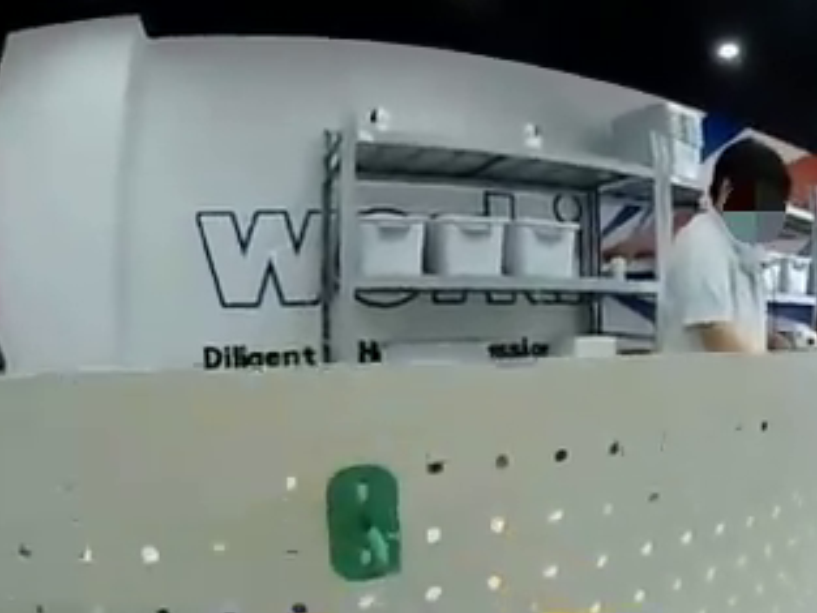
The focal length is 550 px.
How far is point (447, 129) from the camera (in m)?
2.697
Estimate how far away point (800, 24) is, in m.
2.338
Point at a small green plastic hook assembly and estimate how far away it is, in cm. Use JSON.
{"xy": [364, 494], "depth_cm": 18.8}
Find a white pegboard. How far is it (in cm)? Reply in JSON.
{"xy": [108, 523], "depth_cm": 16.3}
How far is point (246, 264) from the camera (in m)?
2.470
